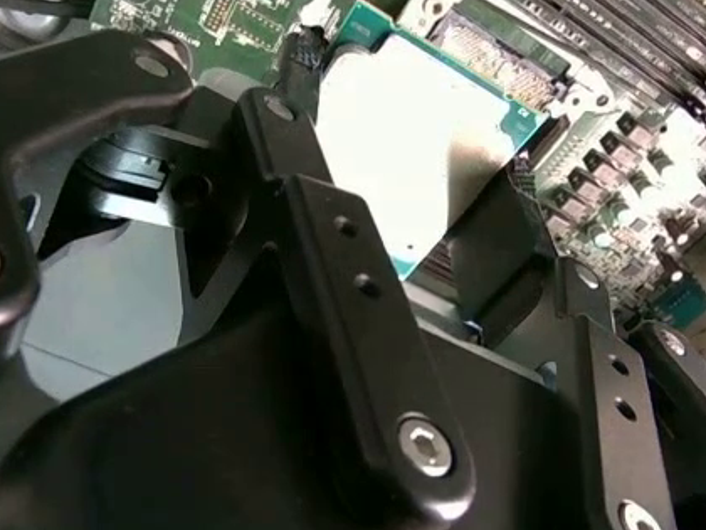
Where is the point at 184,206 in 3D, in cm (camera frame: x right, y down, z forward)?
(-3.0, -1.0, 11.8)

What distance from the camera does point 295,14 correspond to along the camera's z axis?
0.831 ft

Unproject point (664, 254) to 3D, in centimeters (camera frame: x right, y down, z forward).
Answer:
(15.0, -0.5, 31.9)

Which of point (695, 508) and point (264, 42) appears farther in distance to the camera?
point (264, 42)

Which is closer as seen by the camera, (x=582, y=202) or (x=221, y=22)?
(x=221, y=22)

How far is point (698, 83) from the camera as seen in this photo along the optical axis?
0.866 ft

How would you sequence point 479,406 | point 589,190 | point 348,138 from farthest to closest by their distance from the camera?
point 589,190 > point 348,138 > point 479,406

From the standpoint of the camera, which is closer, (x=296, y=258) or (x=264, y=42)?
(x=296, y=258)

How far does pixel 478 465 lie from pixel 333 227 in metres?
0.036

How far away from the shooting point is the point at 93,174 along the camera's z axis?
109 mm

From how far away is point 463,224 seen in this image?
0.571 feet

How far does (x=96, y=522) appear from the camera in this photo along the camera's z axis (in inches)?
2.19

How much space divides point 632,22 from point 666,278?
13.2 centimetres

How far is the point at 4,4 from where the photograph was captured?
25.9 centimetres

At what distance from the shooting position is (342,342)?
0.248 ft

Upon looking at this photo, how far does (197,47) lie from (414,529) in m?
0.234

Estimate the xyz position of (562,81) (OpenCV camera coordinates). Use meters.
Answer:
(0.084, -0.073, 0.267)

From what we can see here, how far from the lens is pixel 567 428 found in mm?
94

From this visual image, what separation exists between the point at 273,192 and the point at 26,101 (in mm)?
35

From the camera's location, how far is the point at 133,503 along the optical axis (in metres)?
0.058

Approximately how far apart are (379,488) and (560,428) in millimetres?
41

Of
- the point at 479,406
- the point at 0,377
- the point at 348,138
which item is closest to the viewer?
the point at 0,377

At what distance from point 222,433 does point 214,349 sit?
1.2 centimetres
